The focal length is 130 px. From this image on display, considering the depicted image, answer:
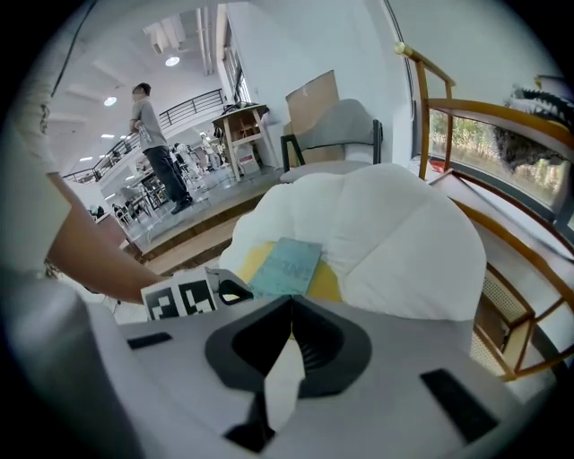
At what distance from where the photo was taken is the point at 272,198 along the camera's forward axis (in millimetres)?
600

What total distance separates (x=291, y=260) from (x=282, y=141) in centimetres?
62.9

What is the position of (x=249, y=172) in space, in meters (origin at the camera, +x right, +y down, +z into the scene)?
(-0.615, -0.857, 1.891)

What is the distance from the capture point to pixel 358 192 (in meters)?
0.35

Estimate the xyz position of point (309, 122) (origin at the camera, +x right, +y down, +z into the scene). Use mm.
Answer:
(150, -853, 904)

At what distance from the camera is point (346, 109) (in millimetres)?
580

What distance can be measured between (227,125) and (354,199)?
1.52 meters

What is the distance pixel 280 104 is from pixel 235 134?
894 mm

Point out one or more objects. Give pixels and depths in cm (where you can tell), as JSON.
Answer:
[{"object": "person", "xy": [153, 148]}, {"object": "book", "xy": [287, 266], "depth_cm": 41.7}]

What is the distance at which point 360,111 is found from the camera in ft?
1.73

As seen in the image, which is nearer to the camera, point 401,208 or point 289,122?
point 401,208

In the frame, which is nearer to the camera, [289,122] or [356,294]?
[356,294]

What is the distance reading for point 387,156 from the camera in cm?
54.9

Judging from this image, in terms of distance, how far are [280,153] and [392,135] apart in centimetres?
125.2

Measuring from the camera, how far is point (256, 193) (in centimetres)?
128.7

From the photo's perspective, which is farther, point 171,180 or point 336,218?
point 171,180

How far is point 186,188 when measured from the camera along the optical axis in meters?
1.36

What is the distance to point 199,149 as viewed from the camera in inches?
194.68
